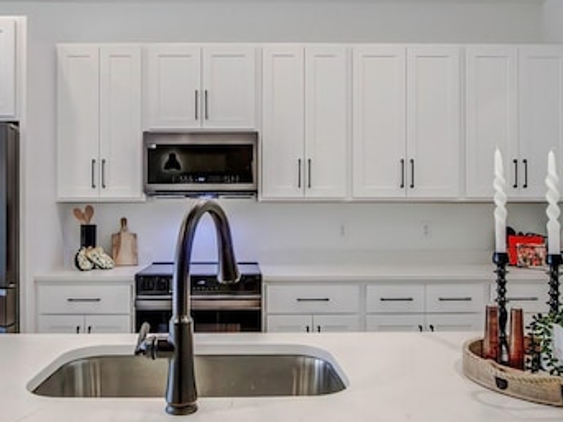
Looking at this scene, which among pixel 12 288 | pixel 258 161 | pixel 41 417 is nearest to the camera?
pixel 41 417

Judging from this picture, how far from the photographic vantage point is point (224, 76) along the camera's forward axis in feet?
10.9

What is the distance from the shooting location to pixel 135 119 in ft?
10.7

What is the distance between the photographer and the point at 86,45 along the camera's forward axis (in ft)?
10.7

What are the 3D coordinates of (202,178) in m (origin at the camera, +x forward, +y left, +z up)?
(3.26, 0.51, 0.21)

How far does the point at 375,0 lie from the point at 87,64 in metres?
2.04

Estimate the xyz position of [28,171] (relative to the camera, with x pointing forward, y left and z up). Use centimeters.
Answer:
(301, 153, 24)

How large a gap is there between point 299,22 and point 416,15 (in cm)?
84

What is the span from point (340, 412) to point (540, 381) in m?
0.39

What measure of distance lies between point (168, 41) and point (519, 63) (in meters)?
2.39

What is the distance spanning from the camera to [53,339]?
1.47m

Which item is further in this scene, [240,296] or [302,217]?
[302,217]

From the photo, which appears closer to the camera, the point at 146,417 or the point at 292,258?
the point at 146,417

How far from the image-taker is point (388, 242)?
12.3 feet

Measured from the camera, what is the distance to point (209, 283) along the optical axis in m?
3.02

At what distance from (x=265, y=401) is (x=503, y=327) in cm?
57

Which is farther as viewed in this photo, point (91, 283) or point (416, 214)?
point (416, 214)

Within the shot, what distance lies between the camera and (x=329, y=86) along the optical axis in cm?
338

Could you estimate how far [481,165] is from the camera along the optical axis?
11.4 feet

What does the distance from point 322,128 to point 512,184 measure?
4.30 feet

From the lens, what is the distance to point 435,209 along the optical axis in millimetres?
3776

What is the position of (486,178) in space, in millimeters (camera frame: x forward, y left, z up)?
(3471, -1329, 216)

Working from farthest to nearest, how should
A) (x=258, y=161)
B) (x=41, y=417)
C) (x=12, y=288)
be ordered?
(x=258, y=161), (x=12, y=288), (x=41, y=417)
